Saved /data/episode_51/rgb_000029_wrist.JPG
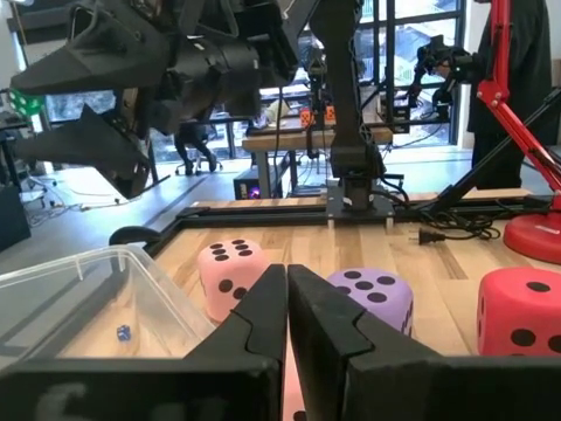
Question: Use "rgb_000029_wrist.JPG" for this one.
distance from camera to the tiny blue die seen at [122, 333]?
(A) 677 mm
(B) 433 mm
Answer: (B)

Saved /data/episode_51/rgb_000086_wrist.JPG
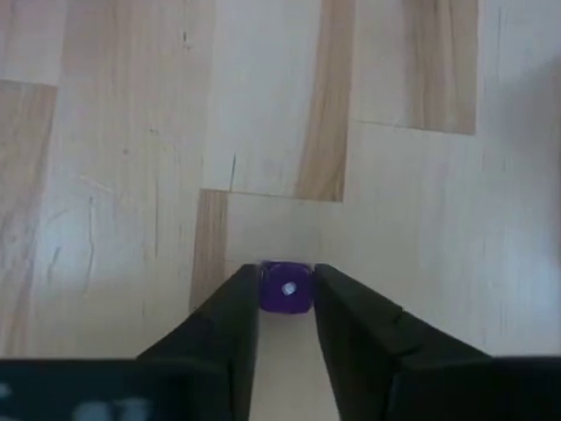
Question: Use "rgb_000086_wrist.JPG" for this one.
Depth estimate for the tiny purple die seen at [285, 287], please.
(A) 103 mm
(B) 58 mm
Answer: (A)

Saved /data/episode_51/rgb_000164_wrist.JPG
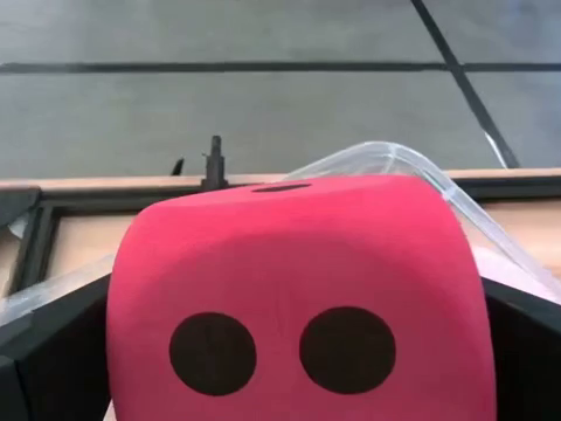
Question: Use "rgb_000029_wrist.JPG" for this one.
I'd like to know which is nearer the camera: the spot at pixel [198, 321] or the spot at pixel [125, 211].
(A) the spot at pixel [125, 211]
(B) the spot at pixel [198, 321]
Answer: (B)

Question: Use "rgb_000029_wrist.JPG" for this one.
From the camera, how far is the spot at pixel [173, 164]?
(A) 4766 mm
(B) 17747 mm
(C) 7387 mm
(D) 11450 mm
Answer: (A)

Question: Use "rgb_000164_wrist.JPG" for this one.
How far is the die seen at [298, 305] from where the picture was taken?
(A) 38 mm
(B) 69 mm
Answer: (B)

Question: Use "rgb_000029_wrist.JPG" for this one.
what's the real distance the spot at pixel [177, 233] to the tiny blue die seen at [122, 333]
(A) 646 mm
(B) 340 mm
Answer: (B)

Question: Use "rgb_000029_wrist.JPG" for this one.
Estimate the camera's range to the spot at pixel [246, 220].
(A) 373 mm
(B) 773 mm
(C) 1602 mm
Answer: (B)

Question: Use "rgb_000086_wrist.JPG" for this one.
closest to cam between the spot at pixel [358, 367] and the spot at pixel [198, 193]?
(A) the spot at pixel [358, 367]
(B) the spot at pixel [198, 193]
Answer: (A)

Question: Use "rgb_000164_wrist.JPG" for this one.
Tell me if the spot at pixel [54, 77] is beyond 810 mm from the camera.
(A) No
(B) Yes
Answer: (B)

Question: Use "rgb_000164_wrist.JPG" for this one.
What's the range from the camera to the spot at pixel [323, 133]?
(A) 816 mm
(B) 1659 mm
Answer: (B)

